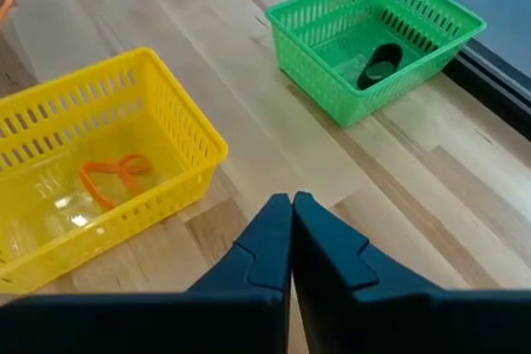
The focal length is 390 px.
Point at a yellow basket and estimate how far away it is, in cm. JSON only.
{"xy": [21, 225], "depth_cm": 25.3}
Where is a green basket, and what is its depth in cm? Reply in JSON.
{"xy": [377, 9], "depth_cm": 39.1}
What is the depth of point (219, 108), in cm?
32.5
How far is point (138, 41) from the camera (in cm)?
36.8
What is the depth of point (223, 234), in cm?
26.1
